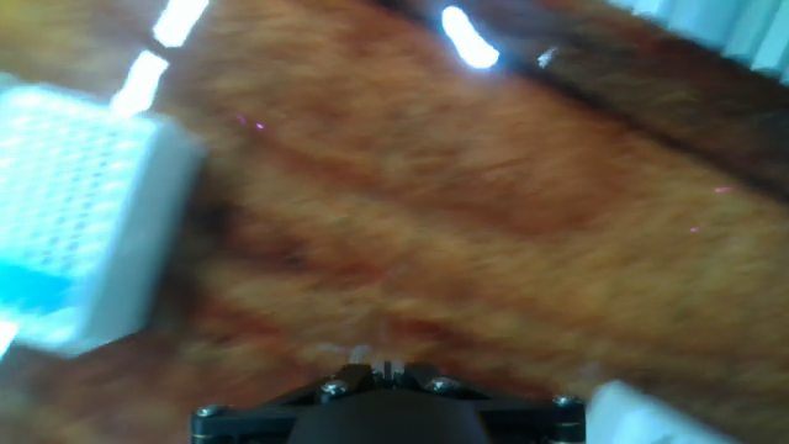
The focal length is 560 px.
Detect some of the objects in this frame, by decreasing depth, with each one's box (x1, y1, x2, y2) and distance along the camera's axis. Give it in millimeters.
white object: [441, 6, 499, 69], 340 mm
white perforated plastic box: [0, 74, 203, 356], 282 mm

